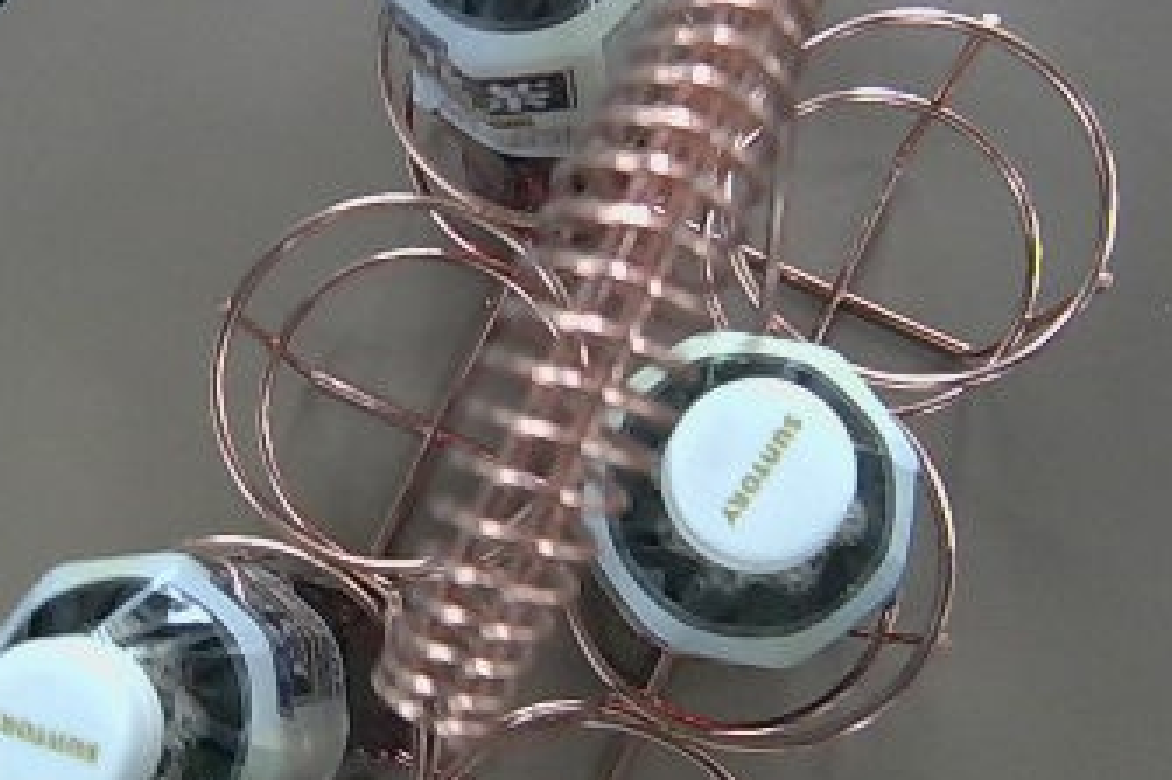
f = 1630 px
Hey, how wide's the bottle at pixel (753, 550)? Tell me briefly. Maybe 0.05 m.
